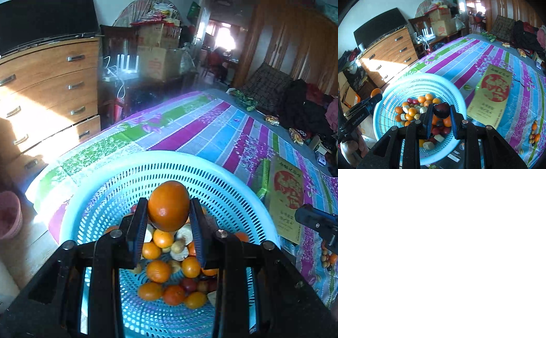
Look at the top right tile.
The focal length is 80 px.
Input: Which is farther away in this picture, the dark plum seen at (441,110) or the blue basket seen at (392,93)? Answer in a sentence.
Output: Measured from the camera, the farther of the dark plum seen at (441,110) and the blue basket seen at (392,93) is the blue basket.
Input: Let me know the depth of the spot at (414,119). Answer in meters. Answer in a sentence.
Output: Along the camera's viewing axis, the spot at (414,119) is 0.302 meters out.
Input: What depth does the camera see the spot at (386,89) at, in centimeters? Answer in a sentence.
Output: Along the camera's viewing axis, the spot at (386,89) is 29.8 centimeters out.
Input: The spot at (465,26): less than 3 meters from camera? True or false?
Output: true
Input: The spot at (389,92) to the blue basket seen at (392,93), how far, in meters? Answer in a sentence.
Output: The distance from the spot at (389,92) to the blue basket seen at (392,93) is 0.018 meters.
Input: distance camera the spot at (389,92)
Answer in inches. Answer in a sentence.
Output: The spot at (389,92) appears at a camera distance of 11.8 inches.
